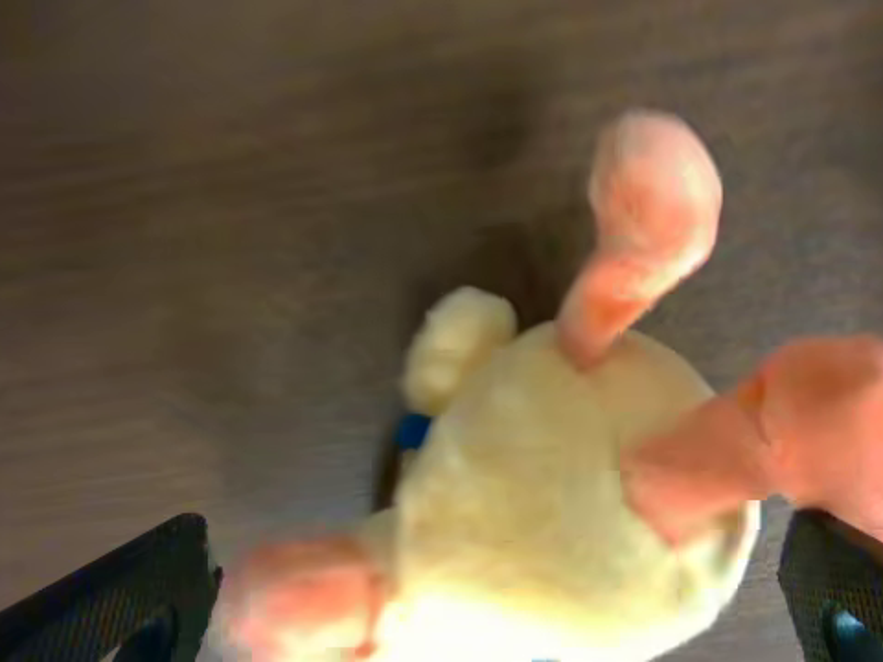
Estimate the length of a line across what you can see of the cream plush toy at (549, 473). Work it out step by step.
Real size ≈ 8.4 cm
Edges: (415, 341), (704, 627)
Size in the image = √((704 − 415)² + (627 − 341)²) = 407 px
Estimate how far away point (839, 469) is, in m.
0.087
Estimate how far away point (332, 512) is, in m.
0.175
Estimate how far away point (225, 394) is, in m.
0.173
